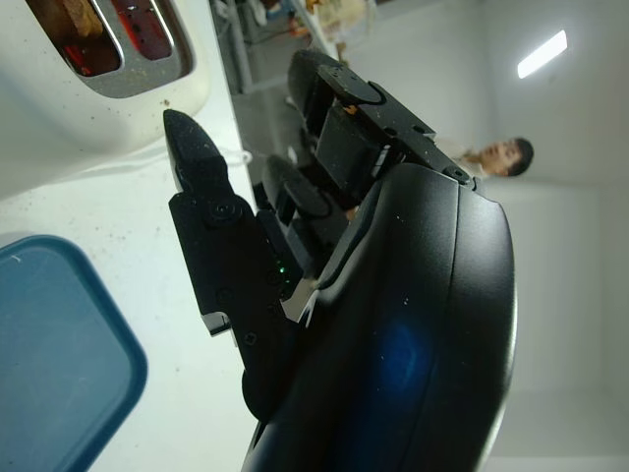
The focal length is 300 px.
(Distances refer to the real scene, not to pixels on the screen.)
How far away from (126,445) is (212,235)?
0.958 ft

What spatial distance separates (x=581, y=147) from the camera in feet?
8.298

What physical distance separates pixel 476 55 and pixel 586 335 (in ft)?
9.575

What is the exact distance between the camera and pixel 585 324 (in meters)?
2.624

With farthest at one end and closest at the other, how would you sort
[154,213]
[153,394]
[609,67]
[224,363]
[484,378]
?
[609,67] → [224,363] → [154,213] → [153,394] → [484,378]

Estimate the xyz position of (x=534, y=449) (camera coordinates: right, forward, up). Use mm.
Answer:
(1991, 2471, -1893)

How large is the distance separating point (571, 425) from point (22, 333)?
3.852m

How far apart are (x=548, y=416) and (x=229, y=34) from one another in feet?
14.504

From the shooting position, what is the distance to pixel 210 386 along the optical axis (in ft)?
1.227

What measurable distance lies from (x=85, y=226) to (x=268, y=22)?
3.065 metres

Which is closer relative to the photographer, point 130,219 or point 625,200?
point 130,219

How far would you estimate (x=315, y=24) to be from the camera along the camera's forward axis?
158.6 cm

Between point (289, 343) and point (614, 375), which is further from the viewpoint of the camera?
point (614, 375)

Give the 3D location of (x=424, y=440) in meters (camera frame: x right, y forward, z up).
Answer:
(0.019, 0.046, -0.033)

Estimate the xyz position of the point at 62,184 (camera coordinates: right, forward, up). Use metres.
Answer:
(-0.200, 0.243, 0.039)

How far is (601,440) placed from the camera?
2354mm

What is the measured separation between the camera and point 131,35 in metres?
0.146

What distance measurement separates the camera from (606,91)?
2.307 meters

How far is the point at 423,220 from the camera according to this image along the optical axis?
0.064m

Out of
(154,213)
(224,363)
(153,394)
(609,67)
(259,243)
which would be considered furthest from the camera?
(609,67)

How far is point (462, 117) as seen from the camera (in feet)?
10.336

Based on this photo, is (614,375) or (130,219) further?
(614,375)

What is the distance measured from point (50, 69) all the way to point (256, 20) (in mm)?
3189
